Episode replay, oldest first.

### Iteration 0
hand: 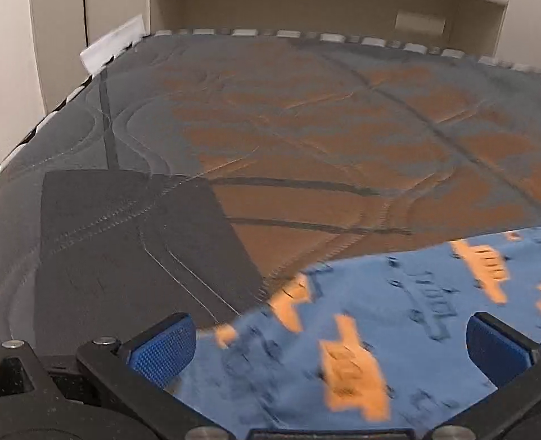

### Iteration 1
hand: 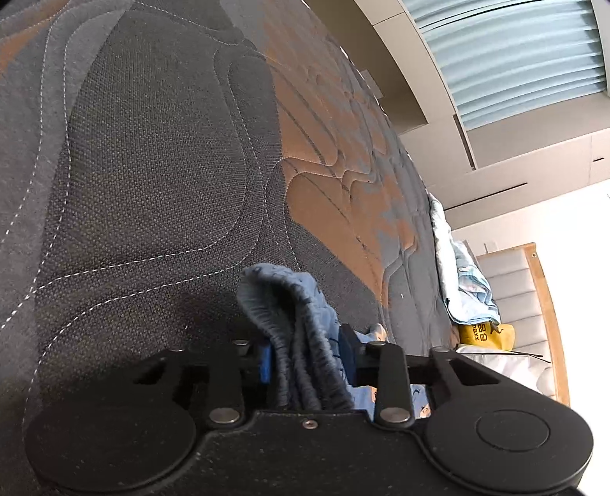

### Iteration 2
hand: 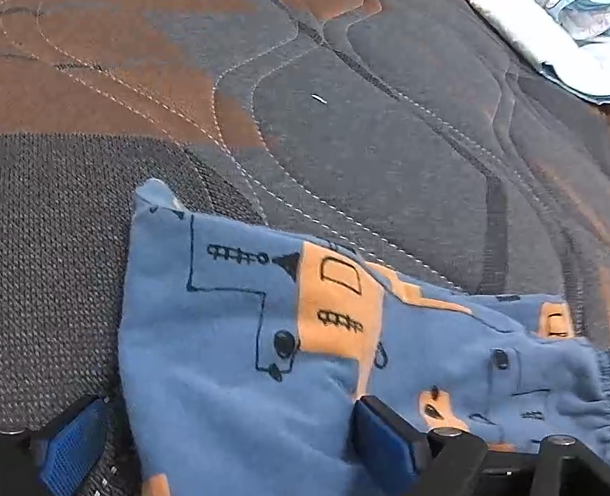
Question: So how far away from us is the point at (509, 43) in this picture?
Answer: 71.3 centimetres

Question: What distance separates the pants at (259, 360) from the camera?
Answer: 14.5 centimetres

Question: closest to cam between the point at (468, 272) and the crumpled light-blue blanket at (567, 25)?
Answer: the point at (468, 272)

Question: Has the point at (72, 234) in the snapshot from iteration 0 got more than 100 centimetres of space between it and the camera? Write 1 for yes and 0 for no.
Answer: 0

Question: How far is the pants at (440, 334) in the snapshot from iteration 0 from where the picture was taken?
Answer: 31.3 centimetres

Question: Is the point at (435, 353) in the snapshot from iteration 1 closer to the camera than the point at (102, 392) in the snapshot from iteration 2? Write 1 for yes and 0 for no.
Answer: 1

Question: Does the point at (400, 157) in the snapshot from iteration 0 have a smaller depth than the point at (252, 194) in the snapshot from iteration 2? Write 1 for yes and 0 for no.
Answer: 0

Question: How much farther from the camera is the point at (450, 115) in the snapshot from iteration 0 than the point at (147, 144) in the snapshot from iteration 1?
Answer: 53.4 centimetres

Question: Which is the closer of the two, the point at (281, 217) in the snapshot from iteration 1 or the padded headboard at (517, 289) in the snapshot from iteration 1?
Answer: the point at (281, 217) in the snapshot from iteration 1

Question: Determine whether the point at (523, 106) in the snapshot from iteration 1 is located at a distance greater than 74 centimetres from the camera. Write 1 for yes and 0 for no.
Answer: 1

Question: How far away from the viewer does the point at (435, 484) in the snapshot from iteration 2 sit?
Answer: 8.2 centimetres

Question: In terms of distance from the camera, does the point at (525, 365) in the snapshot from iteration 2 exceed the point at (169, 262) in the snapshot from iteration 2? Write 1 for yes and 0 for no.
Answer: 1

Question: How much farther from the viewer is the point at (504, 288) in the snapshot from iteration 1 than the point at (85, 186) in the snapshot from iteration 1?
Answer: 133.9 centimetres

